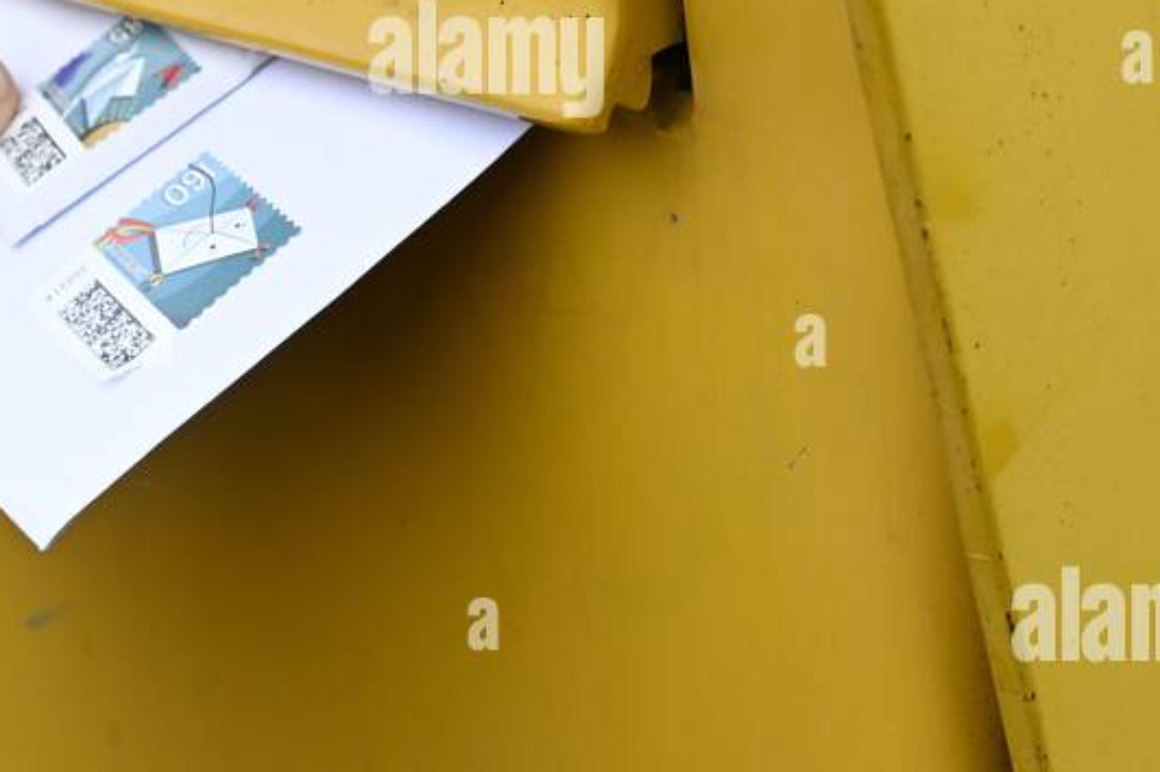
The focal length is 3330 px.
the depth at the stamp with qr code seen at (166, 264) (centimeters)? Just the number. 68.5
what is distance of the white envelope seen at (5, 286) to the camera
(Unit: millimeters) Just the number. 704
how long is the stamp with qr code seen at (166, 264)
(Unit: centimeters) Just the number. 4.9
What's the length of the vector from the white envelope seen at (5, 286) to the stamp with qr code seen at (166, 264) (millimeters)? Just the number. 41
